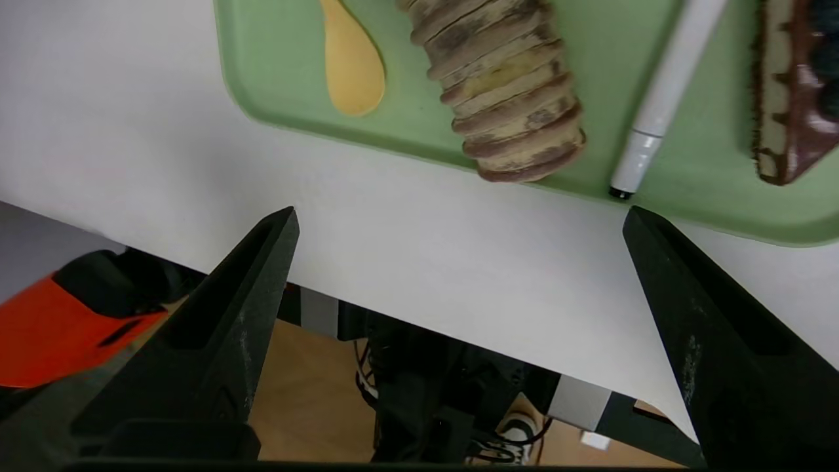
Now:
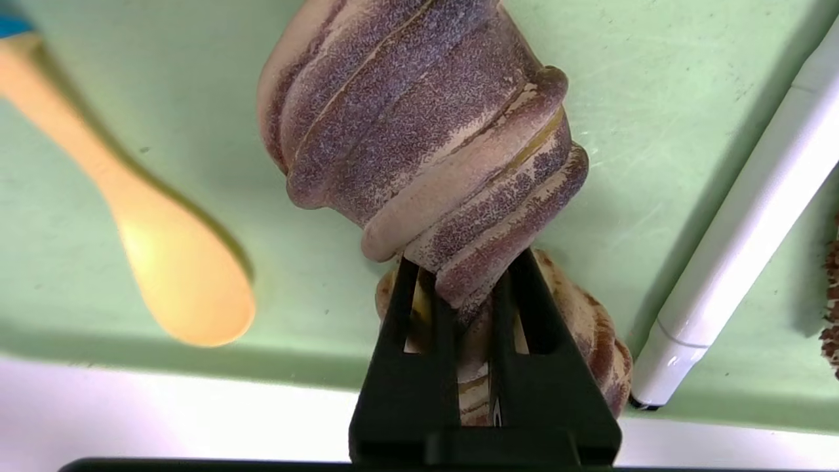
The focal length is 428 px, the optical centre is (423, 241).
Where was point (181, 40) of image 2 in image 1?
out of view
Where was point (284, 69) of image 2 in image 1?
out of view
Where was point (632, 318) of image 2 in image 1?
[615, 125]
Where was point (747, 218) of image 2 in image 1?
[679, 32]
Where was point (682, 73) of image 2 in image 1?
out of view
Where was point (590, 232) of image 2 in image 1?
[587, 53]
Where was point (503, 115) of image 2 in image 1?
out of view
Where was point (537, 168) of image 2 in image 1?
out of view
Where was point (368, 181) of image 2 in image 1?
out of view
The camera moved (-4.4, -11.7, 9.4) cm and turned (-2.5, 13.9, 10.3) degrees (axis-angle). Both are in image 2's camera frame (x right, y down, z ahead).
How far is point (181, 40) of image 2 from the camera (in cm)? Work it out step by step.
Same point in image 1: out of view, so can't triangulate
Depth by eye ≈ 12.0 cm
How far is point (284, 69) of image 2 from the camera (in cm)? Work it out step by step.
Same point in image 1: out of view, so can't triangulate
Depth by eye ≈ 9.5 cm
